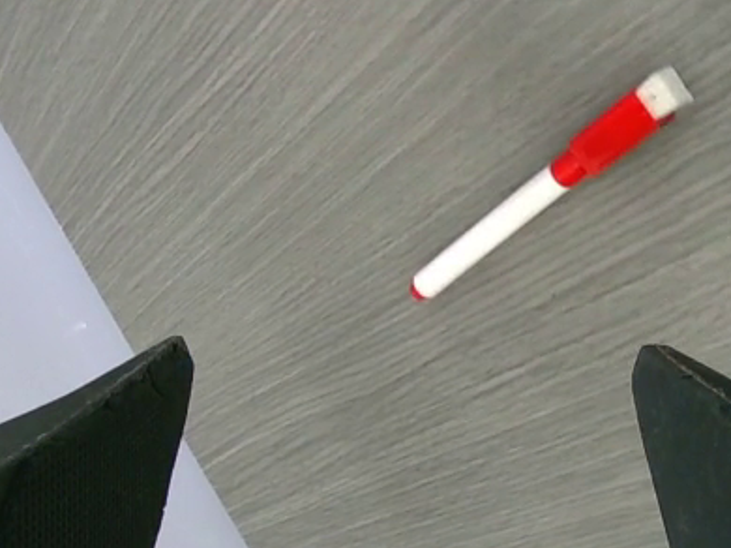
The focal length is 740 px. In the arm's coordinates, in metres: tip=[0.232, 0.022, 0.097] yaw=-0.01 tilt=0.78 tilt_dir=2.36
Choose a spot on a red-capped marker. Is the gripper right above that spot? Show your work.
Red-capped marker: pixel (632, 121)
Where the gripper would land: (590, 236)
Gap right in the image ~ 0.015 m
Gap up in the image ~ 0.037 m
Image right, in the arm's axes = (cos(yaw), sin(yaw)) = (cos(-0.01), sin(-0.01)) = (1.000, -0.010)
Image up, in the arm's axes = (-sin(yaw), cos(yaw)) = (0.010, 1.000)
Move = gap right * image right + gap up * image up = 0.015 * (1.000, -0.010) + 0.037 * (0.010, 1.000) = (0.015, 0.037) m
Goal = tip + move = (0.232, 0.022) + (0.015, 0.037) = (0.247, 0.059) m
Length of the move = sqrt(0.015**2 + 0.037**2) = 0.040 m
Lined up (within 0.02 m)? 0.040 >= 0.02, so no
